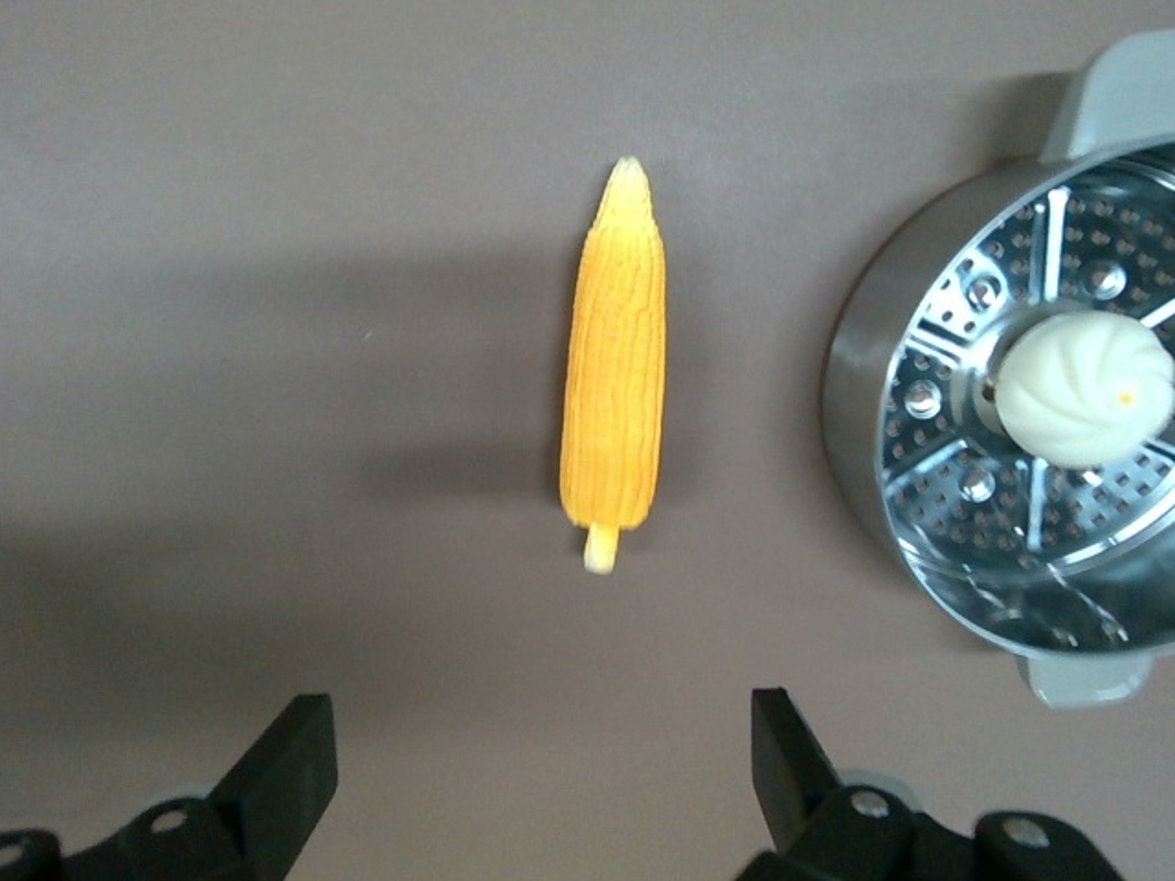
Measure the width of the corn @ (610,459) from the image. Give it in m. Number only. 0.045
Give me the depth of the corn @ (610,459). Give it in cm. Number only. 34.7
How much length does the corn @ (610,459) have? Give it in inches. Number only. 8.3
